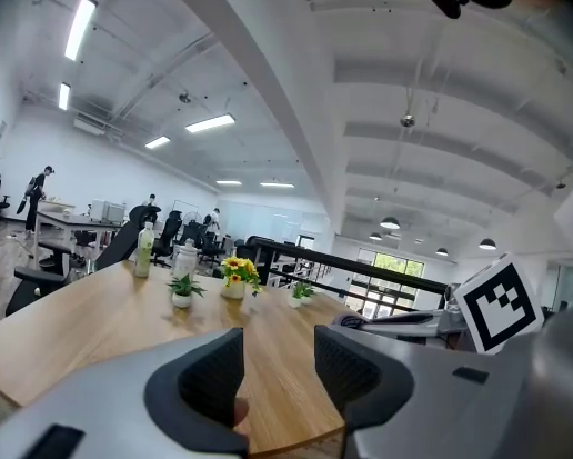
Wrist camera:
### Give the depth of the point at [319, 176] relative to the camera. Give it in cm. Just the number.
253.8

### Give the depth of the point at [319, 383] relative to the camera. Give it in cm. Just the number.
25.8

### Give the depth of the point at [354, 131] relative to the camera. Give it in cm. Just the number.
316.8

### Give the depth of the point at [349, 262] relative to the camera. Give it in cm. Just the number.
112.9

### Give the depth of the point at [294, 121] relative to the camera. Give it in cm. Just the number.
146.9

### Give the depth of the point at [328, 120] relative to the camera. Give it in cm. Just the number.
226.7

